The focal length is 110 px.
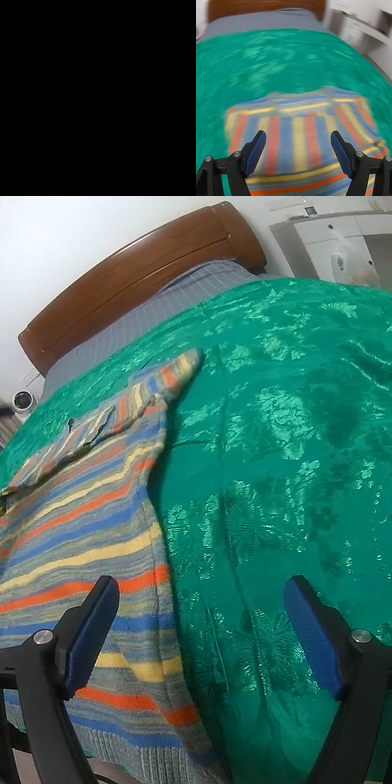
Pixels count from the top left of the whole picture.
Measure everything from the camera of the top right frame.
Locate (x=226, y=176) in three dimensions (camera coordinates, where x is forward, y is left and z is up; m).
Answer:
(0.139, 0.139, -0.155)

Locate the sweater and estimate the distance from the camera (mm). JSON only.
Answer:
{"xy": [298, 136], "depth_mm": 220}

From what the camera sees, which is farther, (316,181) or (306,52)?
(306,52)

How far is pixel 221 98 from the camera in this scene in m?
0.261

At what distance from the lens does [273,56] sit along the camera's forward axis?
432 millimetres

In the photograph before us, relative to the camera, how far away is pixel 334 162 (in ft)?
0.608

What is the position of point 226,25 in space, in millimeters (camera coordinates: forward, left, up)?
(814, 756, 808)

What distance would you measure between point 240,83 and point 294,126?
0.213m

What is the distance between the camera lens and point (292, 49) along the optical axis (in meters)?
0.487

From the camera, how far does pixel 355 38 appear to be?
4.095 ft

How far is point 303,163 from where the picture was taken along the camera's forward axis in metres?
0.182

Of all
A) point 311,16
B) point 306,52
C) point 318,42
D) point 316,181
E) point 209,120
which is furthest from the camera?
point 311,16

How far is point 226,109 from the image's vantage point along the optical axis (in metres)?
0.240

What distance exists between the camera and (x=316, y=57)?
1.514ft

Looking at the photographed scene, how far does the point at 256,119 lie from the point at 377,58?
2521 mm

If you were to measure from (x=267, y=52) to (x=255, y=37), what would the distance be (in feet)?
0.876

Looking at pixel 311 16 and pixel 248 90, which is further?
pixel 311 16

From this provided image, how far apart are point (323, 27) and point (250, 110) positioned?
1209 millimetres
